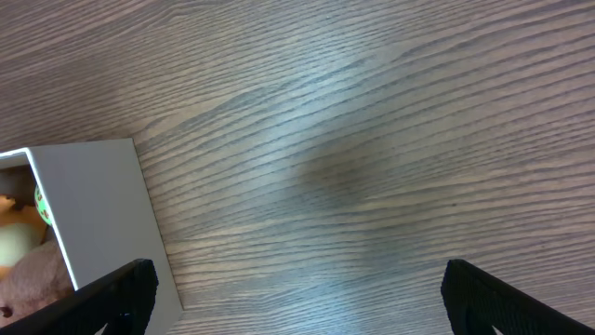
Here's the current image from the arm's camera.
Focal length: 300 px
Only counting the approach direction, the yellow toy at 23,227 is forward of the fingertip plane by 14.7 centimeters.
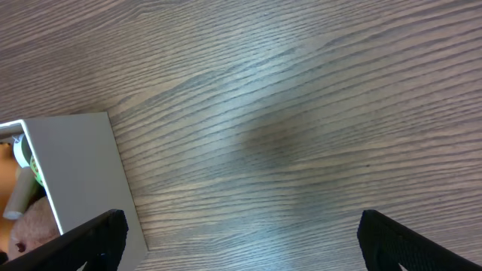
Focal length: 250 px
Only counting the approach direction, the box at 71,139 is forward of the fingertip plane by 13.2 centimeters.
